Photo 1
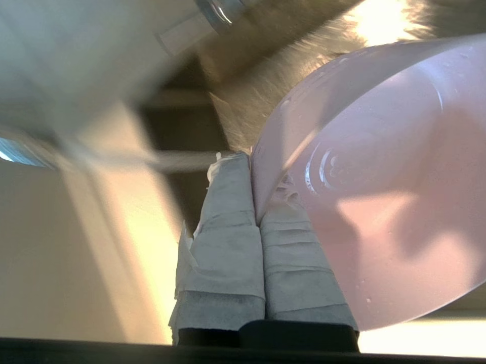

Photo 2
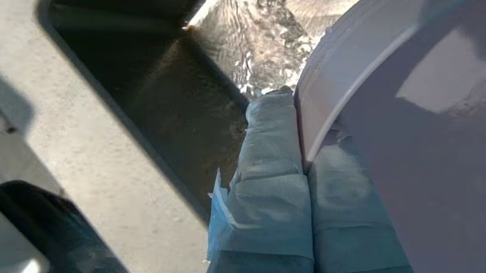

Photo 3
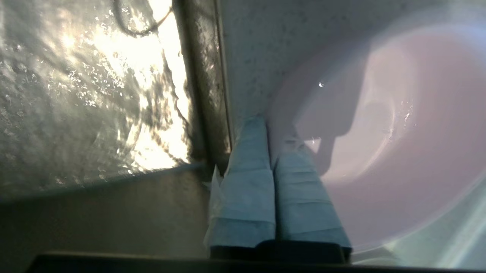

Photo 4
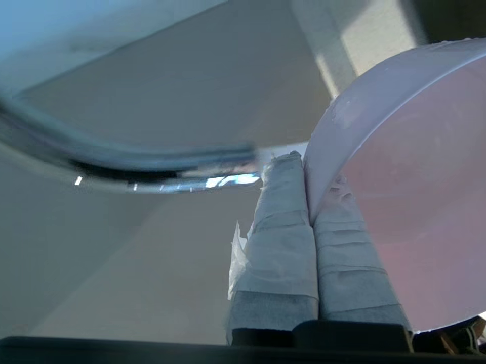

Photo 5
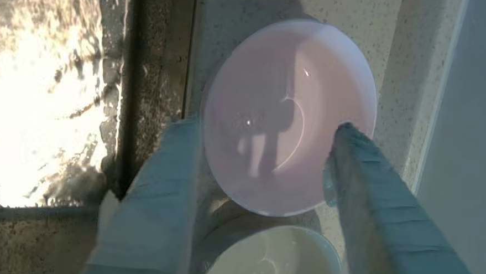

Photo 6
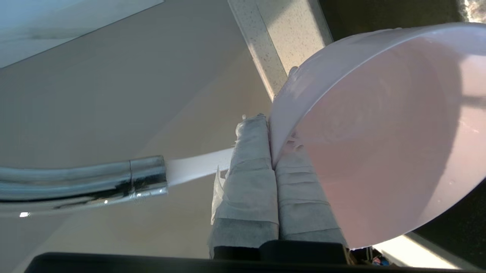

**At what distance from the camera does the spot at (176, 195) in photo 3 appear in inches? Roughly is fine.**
15

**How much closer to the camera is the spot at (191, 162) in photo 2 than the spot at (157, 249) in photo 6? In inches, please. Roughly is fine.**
5

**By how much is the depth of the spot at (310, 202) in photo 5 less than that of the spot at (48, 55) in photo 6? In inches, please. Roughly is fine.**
6

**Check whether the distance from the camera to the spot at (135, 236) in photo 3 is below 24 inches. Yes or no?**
yes

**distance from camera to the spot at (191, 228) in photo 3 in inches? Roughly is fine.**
14

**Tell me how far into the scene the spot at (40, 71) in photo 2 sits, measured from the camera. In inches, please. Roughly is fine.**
14

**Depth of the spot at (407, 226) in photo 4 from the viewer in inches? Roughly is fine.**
8

